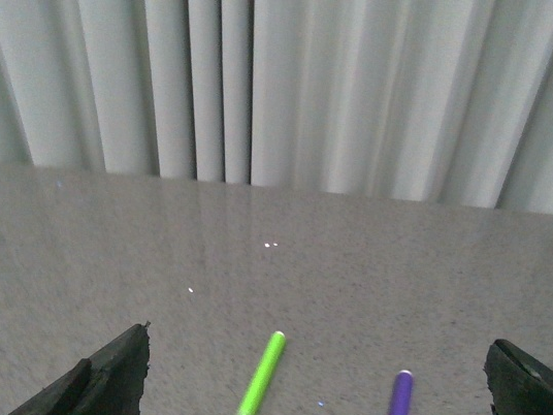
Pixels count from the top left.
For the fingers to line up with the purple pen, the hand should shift 8.7 centimeters right.
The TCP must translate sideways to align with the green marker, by 3.2 centimeters left.
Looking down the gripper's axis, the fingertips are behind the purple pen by 14.5 centimeters.
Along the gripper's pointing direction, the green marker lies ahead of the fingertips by 14.1 centimeters.
